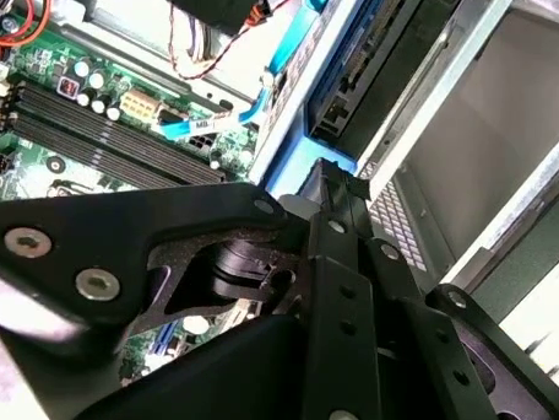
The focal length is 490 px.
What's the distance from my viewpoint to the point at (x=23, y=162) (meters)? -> About 0.324 m.
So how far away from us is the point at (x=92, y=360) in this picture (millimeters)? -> Its depth is about 70 mm.
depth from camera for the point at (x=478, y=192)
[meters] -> It's 0.210 m away.
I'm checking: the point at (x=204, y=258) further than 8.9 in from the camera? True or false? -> false
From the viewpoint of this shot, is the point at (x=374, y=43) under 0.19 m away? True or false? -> true
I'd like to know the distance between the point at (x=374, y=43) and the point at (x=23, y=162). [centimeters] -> Looks like 26.2 cm.
